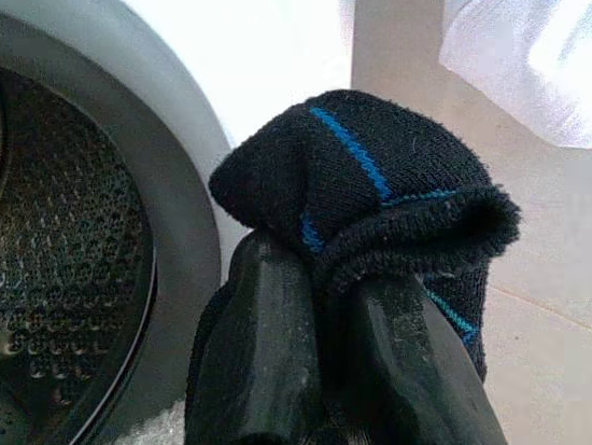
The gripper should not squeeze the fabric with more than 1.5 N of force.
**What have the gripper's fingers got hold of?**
They are pinching a dark knitted item with thin blue lines.

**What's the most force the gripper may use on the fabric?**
1.5 N

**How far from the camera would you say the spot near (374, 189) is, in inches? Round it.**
roughly 3 inches

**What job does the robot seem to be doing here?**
Loading or unloading laundry

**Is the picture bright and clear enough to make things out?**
Yes, it's fairly bright and mostly clear, though the white areas at the top look washed out.

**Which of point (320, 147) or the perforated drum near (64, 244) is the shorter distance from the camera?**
point (320, 147)

